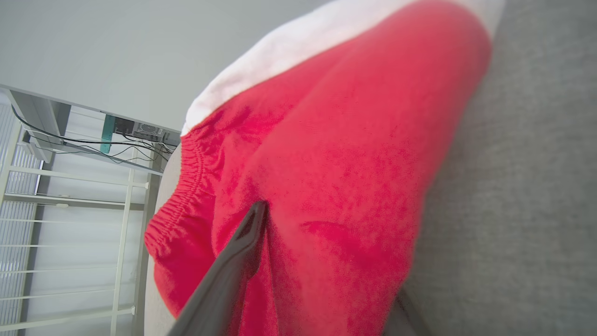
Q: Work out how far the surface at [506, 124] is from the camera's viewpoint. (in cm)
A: About 6.7 cm
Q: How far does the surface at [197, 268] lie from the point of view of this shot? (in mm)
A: About 136 mm
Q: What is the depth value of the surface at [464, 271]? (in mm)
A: About 65 mm
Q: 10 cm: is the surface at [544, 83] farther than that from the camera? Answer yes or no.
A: No
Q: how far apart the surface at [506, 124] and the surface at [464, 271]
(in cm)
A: About 4.5 cm
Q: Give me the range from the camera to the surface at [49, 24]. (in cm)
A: About 43.9 cm
